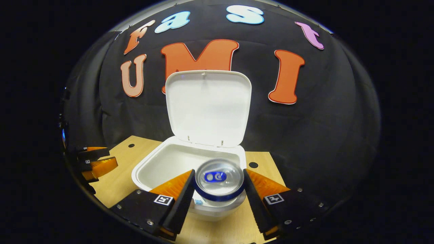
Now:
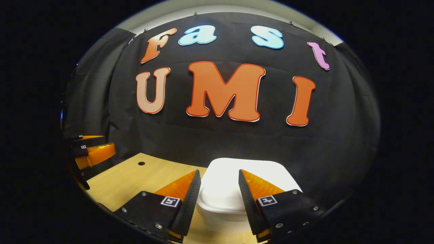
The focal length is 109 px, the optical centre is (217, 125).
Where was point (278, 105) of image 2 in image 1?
[257, 79]
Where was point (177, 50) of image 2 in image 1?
[154, 38]
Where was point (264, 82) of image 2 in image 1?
[240, 56]
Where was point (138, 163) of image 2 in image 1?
[128, 145]
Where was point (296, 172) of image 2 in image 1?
[285, 157]
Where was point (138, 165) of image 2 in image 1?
[128, 148]
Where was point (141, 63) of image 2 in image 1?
[124, 54]
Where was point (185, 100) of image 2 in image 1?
[161, 80]
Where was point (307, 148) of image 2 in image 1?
[296, 130]
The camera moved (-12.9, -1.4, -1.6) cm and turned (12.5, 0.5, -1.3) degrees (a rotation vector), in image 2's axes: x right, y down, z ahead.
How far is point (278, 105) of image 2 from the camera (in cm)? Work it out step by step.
Match in image 1: (257, 79)
Lens distortion: too large to triangulate
Depth by eye ~ 47.2 cm
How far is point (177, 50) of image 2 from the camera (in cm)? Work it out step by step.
Match in image 1: (154, 38)
Lens distortion: too large to triangulate
Depth by eye ~ 44.5 cm
